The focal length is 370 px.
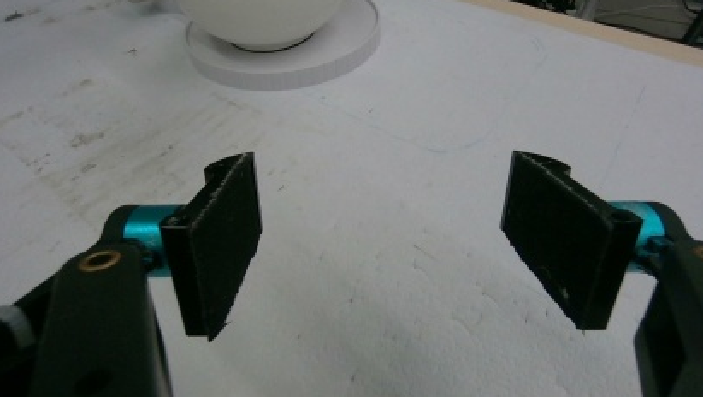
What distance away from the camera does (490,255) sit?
0.604 ft

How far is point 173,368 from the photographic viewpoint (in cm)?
15.5

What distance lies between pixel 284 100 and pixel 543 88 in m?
0.188

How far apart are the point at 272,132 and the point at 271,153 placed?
1.9 centimetres

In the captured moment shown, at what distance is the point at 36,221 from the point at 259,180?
12.5 centimetres

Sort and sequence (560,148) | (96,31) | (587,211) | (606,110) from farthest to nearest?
(96,31) → (606,110) → (560,148) → (587,211)

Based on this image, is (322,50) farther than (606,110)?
Yes

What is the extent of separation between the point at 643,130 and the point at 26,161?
0.399 m

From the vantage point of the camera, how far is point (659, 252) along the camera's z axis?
7.4cm

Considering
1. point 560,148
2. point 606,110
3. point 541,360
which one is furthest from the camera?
point 606,110

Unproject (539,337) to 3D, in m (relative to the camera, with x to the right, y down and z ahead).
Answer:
(0.080, 0.060, 0.158)

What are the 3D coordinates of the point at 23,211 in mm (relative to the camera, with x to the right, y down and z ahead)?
(-189, 7, 213)

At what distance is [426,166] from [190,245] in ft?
0.558

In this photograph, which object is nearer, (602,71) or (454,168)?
(454,168)

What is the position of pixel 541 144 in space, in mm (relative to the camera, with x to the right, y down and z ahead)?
(119, -34, 232)

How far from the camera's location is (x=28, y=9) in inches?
15.20

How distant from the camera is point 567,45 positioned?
0.996ft

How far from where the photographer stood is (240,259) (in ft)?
0.322

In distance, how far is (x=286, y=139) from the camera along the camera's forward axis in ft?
0.797

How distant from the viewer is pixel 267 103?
10.57 inches

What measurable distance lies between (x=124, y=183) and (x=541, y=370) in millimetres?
240

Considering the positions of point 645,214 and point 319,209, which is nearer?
point 645,214

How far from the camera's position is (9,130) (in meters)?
0.260
